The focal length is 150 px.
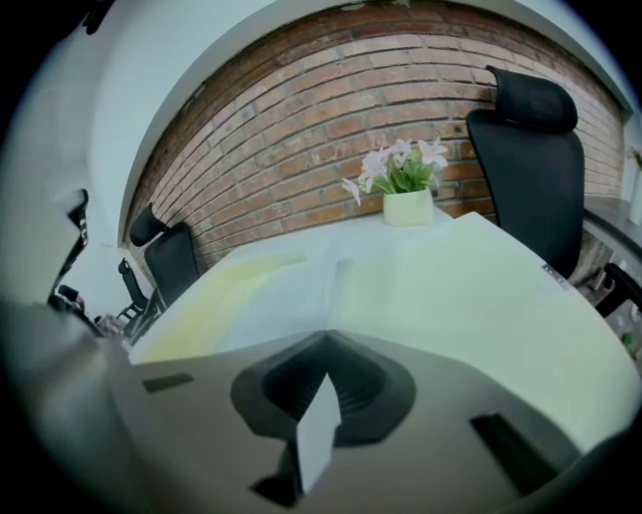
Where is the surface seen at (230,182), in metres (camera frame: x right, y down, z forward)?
(-0.373, -0.287, 0.498)

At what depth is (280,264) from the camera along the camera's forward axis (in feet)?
0.97

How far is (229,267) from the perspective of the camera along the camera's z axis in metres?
0.29

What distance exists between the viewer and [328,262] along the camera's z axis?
0.30 m

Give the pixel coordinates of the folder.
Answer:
(483, 292)

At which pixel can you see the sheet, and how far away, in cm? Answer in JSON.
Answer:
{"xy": [270, 307], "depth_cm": 23.2}

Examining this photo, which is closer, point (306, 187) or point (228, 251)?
point (306, 187)

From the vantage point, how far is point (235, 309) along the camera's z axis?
25.1 centimetres

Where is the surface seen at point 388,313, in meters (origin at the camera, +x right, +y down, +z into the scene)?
(0.074, 0.068, 0.163)

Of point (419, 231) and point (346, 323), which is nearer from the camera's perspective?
point (346, 323)

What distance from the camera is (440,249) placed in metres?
0.22

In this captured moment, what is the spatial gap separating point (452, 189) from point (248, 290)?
0.62 meters

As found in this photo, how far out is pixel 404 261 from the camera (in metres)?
0.23

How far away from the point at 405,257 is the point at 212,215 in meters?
0.79

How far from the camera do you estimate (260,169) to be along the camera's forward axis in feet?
1.49

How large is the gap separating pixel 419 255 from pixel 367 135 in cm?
35.9

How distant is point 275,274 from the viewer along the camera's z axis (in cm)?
31.4

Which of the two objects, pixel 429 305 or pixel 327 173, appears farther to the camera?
pixel 327 173

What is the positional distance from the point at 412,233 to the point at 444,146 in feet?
0.99
